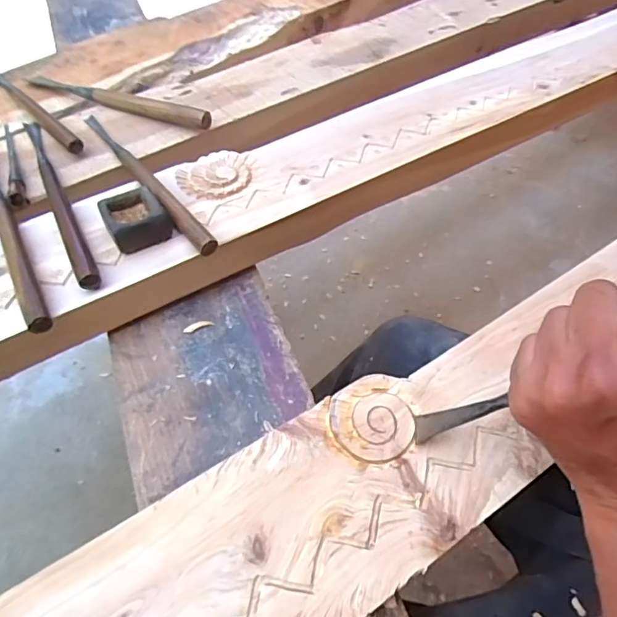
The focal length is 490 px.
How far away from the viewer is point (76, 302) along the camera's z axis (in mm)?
389

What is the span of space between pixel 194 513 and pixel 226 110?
1.409ft

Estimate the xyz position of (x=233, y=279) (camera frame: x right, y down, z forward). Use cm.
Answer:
(-7.3, -2.8, 47.5)

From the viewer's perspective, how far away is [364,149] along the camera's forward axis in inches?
20.32

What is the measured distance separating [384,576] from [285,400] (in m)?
0.157

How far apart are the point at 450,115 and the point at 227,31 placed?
1.119 feet

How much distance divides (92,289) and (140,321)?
0.193ft

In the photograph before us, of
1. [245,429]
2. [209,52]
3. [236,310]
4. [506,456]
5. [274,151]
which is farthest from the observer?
[209,52]

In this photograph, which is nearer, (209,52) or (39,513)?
(209,52)

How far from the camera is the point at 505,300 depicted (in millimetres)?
1181

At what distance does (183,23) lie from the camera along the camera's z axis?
26.57 inches

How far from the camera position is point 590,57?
0.650m

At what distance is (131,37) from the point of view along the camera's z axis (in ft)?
2.111

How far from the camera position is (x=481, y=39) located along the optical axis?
719mm

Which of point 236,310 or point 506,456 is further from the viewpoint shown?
point 236,310

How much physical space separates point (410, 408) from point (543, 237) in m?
1.150

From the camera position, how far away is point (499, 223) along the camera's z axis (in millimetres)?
1336

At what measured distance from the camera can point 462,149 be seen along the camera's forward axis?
1.794ft

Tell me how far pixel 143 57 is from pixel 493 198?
3.493 feet

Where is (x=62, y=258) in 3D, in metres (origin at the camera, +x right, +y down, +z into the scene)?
(-0.208, -0.042, 0.413)

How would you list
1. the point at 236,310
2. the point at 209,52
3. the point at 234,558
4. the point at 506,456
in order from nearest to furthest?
the point at 234,558
the point at 506,456
the point at 236,310
the point at 209,52

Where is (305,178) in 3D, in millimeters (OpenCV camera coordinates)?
(-3, -130, 486)

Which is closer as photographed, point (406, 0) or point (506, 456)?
point (506, 456)
